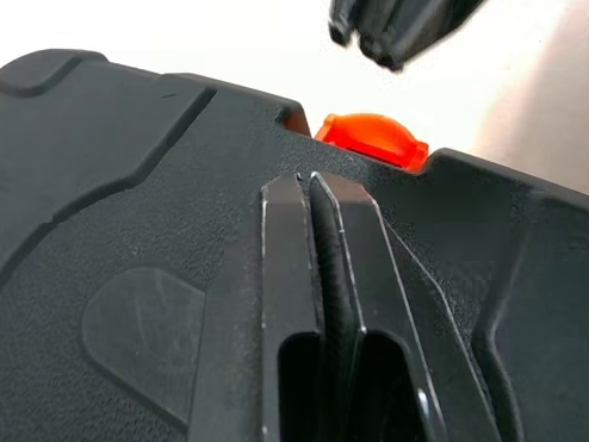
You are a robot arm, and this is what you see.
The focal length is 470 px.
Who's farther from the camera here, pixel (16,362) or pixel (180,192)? Pixel (180,192).
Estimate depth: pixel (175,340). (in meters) 0.105 m.
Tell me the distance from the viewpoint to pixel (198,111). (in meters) 0.150 m.
